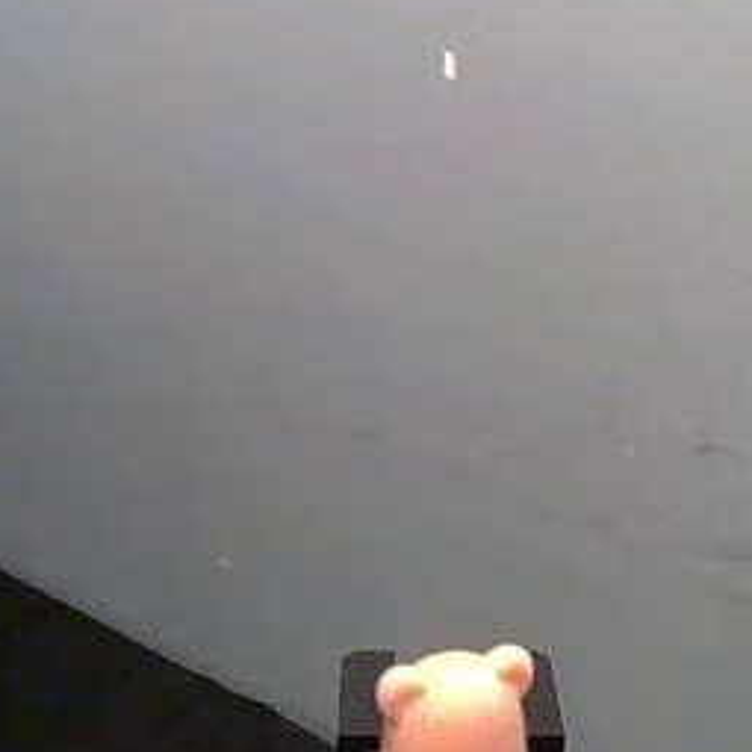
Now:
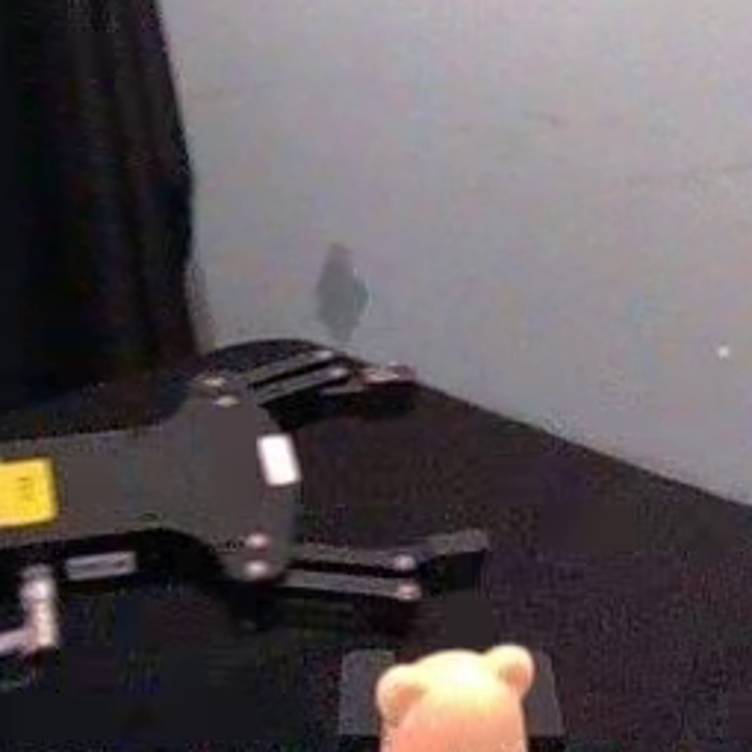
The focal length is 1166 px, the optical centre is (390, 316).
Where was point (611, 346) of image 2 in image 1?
[138, 545]
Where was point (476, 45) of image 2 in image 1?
[24, 264]
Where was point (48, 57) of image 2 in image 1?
out of view
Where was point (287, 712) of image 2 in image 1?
out of view
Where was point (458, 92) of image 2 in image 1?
[9, 301]
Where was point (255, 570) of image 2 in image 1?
out of view
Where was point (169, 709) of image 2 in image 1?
out of view
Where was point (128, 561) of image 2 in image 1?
out of view
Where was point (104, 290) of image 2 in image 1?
out of view
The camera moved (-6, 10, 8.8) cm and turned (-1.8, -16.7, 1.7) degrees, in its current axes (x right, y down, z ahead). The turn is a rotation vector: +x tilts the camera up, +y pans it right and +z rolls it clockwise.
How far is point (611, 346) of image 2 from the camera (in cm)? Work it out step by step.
Same point in image 1: (138, 545)
Lens distortion: small
Without the rotation = (138, 545) rotated by (1.8, 16.7, -1.7) degrees = (488, 505)
Parallax in y = 505 - 346 = 159 px
Pixels from centre = 505 - 316 = 189 px
Depth = (focal length * move down - pixels from centre * move ahead) / parallax = (1166 * 10 - 189 * 8.8) / 159 = (11660 - 1663.2) / 159 = 9996.8 / 159 = 62.9 cm
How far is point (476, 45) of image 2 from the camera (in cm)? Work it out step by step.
Same point in image 1: (24, 264)
Lens distortion: small
Without the rotation = (24, 264) rotated by (1.8, 16.7, -1.7) degrees = (373, 236)
Parallax in y = 236 - 45 = 191 px
Pixels from centre = 236 - 316 = -80 px
Depth = (focal length * move down - pixels from centre * move ahead) / parallax = (1166 * 10 - (-80) * 8.8) / 191 = (11660 - (-704)) / 191 = 12364 / 191 = 64.7 cm
